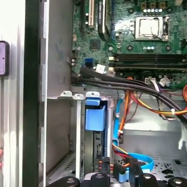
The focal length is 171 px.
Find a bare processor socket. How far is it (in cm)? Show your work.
Location: (150, 27)
Edge pixels: (135, 28), (168, 28)
Size in the image = 168 - 135 = 33 px
Actual size ≈ 6.5 cm
Distance from the camera = focal length · actual size / size in the image = 171 · 6.5 / 33 = 33.7 cm
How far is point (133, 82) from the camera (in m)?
0.29
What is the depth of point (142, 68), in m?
0.32
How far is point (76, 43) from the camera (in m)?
0.36
